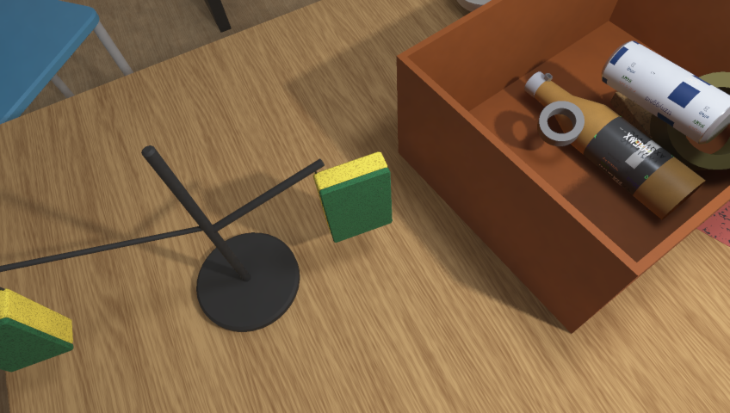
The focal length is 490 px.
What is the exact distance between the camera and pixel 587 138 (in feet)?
1.918

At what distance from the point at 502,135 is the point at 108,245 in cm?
47.8

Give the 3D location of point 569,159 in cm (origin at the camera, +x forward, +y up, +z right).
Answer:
(62.3, 5.9, 25.9)

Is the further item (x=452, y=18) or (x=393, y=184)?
(x=452, y=18)

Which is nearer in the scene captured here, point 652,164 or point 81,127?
point 652,164

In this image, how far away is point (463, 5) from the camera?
2.445 feet

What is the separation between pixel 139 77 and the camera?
2.469 ft

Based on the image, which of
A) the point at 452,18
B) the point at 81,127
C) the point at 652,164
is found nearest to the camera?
the point at 652,164

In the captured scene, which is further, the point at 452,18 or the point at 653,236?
the point at 452,18

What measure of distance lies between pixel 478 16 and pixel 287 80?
310 mm

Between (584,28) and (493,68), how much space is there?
0.186 meters

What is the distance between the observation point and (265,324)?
0.540m

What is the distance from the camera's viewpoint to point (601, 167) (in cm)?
58.9

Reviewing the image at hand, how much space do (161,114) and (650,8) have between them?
0.700 metres

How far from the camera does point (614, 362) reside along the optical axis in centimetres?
50.5

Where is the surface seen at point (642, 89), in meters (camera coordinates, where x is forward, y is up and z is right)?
(0.534, 0.128, 0.302)

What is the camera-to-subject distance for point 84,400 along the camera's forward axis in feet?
1.715

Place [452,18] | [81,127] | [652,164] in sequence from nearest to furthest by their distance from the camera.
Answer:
[652,164] → [81,127] → [452,18]

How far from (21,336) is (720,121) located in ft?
2.248

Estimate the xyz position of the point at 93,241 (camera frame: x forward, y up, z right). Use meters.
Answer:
(0.617, -0.044, -0.341)

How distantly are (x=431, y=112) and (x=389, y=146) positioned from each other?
156mm

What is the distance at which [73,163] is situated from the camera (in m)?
0.679

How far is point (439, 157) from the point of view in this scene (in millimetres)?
552
